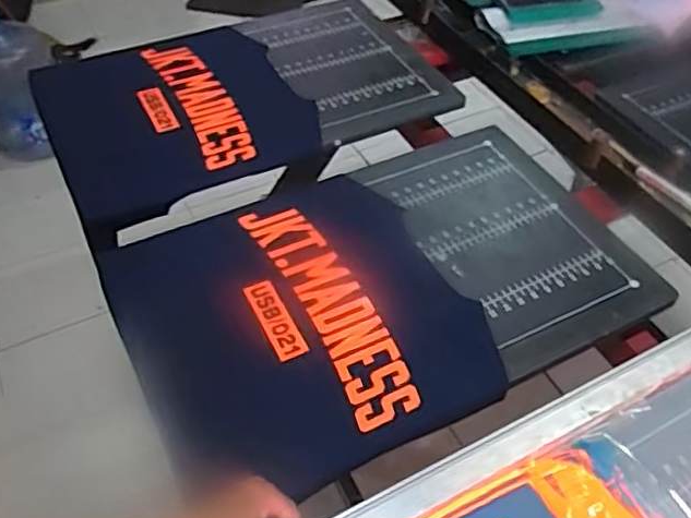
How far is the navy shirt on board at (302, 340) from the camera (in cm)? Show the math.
Edge pixels: (161, 431), (479, 303)
Actual size ≈ 39.6 cm
Size in pixels = √((479 − 161)² + (431 − 303)²) = 343 px
Focal length ≈ 670 px
Distance = focal length × actual size ÷ size in pixels = 670 × 39.6 ÷ 343 = 77.4 cm
